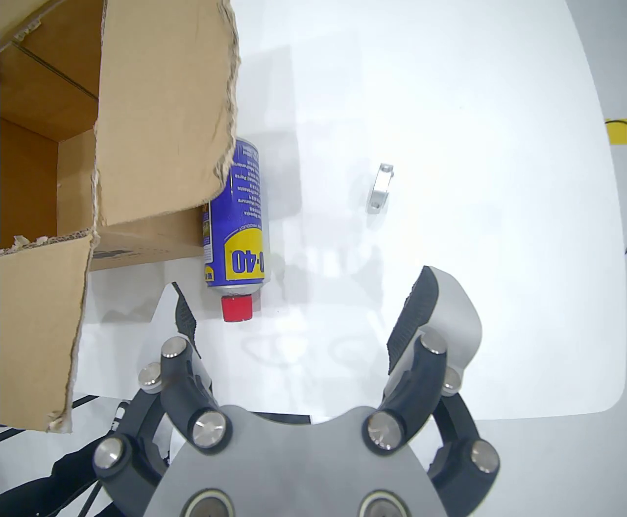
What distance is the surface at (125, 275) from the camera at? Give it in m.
~0.333 m
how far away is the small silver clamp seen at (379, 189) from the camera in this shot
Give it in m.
~0.232 m
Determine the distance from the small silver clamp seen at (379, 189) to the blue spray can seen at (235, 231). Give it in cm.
~15.1 cm
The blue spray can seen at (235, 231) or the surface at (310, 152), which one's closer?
the blue spray can seen at (235, 231)
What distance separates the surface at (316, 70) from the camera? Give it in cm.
~29.4 cm
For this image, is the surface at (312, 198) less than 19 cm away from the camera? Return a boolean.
false
